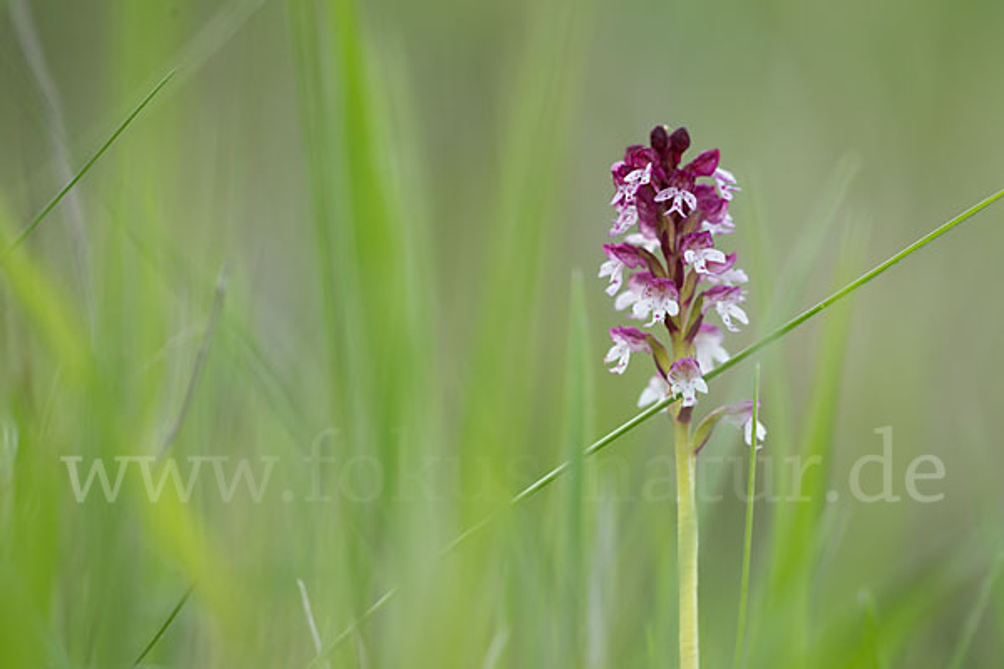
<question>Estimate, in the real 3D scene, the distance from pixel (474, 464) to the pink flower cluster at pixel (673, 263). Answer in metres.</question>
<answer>roughly 0.047m</answer>
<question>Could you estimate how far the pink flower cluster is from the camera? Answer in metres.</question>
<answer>roughly 0.256m</answer>
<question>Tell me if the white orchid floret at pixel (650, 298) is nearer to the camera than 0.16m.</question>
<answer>no</answer>
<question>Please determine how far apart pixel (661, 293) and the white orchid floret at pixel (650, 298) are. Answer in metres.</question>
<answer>roughly 0.002m</answer>
